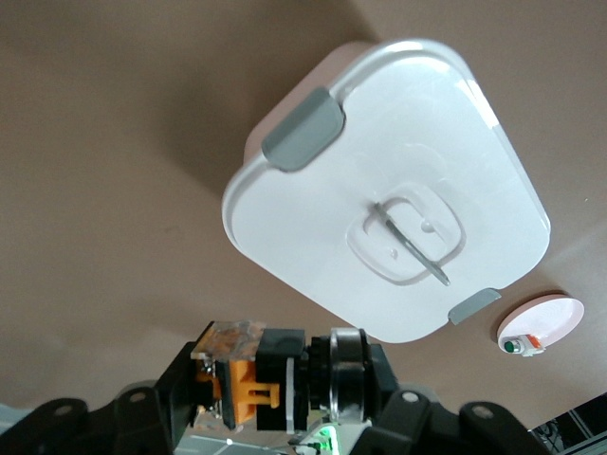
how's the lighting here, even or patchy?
It's uneven, with bright glare on the lid and soft shadows on the surface around it.
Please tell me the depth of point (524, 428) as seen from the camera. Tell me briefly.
The camera is 9.8 cm from point (524, 428).
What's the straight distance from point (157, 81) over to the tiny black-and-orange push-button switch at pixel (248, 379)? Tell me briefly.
Around 34.4 cm, point to point.
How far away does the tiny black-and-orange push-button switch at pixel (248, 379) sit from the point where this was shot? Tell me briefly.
It's about 13.0 cm away.
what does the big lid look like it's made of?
It looks like smooth, glossy plastic.
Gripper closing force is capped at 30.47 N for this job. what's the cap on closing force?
The closing force is capped at 30.47 N.
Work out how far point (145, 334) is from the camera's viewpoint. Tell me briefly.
It's about 60.1 cm away.
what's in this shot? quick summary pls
A white-lidded container with grey side clips sits on a plain brownish surface beside a small round pink dish holding a little part, with black and orange gripper hardware along the bottom edge.
